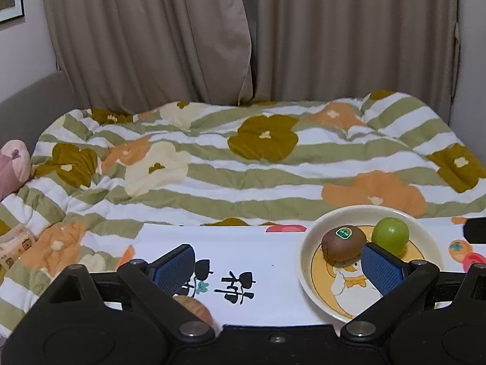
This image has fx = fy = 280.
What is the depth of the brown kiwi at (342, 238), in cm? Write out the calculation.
Physical size ~ 4.9 cm
Opposite edges: (339, 226), (349, 262)
Size in the image = sqrt((349 - 339)**2 + (262 - 226)**2) = 37 px
Distance from the camera = focal length * physical size / size in the image = 280 * 4.9 / 37 = 37.1 cm
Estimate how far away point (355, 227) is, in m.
0.36
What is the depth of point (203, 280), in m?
0.36
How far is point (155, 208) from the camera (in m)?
0.77
